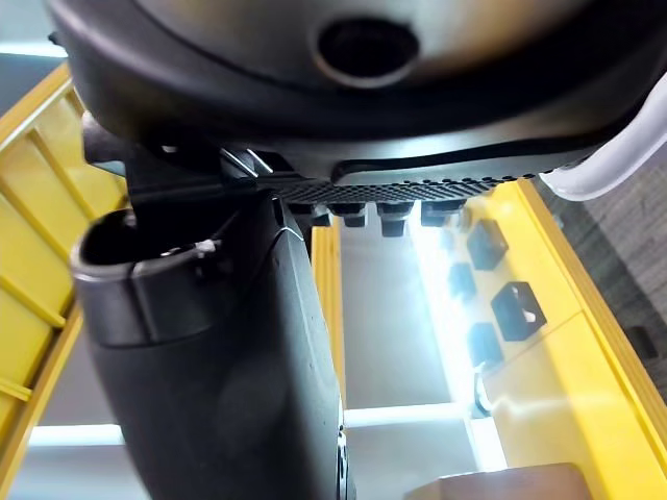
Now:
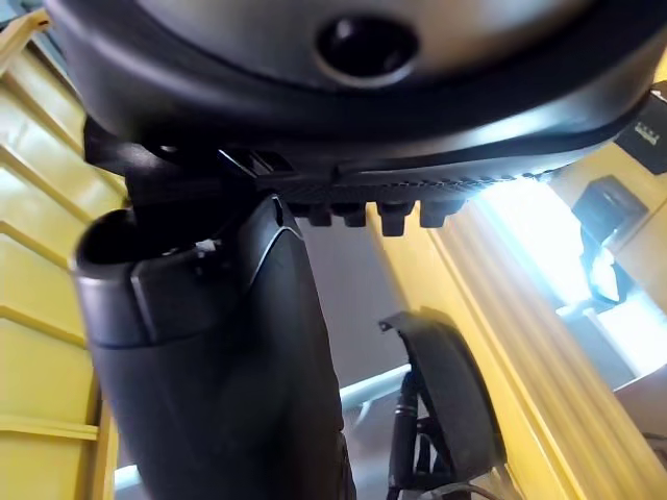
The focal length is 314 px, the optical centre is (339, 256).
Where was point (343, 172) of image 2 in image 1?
on the gripper
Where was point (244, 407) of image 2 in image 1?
on the gripper
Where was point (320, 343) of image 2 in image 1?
on the gripper
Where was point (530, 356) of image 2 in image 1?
hidden
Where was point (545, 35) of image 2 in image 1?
on the gripper
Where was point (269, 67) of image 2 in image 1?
on the gripper
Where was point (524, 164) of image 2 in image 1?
on the gripper
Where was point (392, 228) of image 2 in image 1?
on the gripper
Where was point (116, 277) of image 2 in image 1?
on the gripper
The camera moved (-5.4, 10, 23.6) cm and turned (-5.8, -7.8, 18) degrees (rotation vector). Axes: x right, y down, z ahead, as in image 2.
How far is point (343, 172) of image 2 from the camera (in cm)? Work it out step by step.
In image 1: it moves with the camera, so can't triangulate
Depth by eye: about 6.5 cm
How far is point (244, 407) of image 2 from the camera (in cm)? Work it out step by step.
In image 1: it moves with the camera, so can't triangulate
Depth by eye: about 5.9 cm
